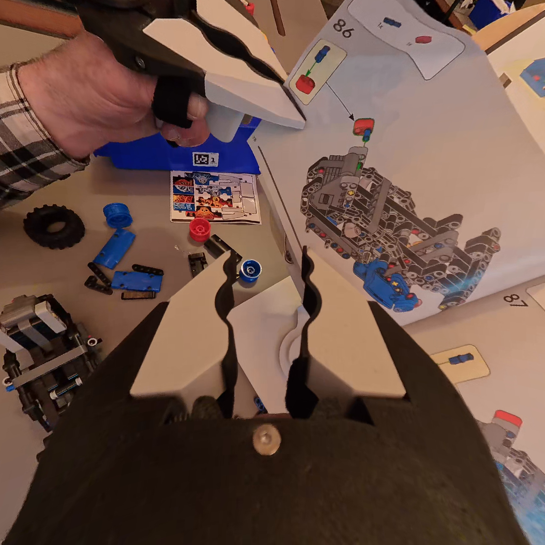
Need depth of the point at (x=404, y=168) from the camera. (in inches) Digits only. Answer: 5.3
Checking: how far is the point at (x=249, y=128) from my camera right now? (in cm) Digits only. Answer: 34.0
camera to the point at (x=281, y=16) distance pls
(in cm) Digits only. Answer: 64.4
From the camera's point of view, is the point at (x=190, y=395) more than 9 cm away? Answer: no
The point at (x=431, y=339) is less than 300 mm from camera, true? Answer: yes
